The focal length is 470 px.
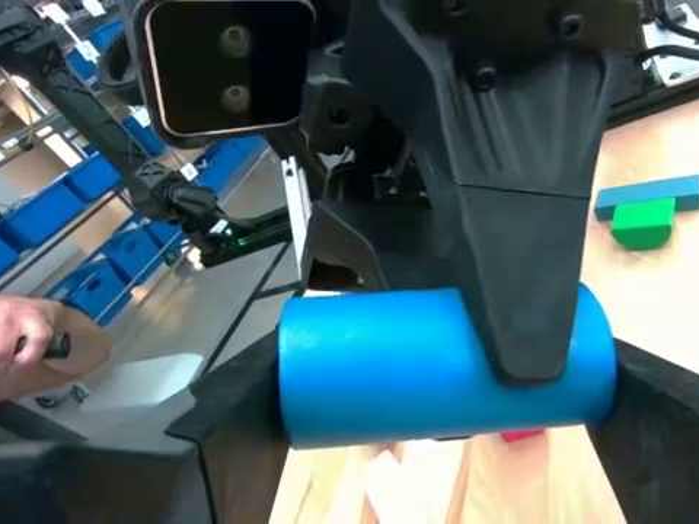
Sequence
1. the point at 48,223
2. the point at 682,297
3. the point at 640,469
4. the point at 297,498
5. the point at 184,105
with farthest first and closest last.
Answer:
the point at 48,223 > the point at 297,498 > the point at 682,297 > the point at 184,105 > the point at 640,469

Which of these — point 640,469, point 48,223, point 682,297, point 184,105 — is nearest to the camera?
point 640,469

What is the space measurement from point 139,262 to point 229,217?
2.420m

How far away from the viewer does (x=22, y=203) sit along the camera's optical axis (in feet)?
7.173

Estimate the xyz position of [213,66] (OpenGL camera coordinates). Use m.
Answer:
(-0.036, 0.052, -0.128)

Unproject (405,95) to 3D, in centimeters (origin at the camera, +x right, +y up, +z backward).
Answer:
(1.1, 3.4, -9.4)

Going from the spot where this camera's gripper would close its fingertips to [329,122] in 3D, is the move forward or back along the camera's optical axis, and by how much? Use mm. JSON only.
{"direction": "forward", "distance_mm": 23}

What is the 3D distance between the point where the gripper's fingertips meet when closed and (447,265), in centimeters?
2.7

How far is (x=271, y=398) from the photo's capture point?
0.085 metres

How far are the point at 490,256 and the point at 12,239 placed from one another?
8.332 ft

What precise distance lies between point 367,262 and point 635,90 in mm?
422

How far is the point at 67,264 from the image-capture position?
2821 millimetres

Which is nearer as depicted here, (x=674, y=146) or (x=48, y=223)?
(x=674, y=146)

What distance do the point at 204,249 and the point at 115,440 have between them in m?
0.708

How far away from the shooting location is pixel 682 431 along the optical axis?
0.213ft

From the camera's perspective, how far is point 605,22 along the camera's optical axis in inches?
3.43

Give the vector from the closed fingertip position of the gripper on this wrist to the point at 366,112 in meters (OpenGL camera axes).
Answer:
(-0.016, 0.060, -0.022)

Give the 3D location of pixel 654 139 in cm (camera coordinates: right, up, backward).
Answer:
(27.2, 11.0, -39.3)

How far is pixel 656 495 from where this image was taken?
72mm

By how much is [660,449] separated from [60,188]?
2626 millimetres

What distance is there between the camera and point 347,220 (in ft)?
0.440

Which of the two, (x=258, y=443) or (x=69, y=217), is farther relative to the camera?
(x=69, y=217)

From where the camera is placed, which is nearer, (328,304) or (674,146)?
(328,304)

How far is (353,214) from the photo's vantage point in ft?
0.447

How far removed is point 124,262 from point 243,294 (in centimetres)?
78.8

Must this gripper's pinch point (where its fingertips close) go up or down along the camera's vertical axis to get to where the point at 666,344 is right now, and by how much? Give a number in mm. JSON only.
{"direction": "down", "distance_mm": 28}

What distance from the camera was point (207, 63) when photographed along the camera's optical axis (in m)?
0.127
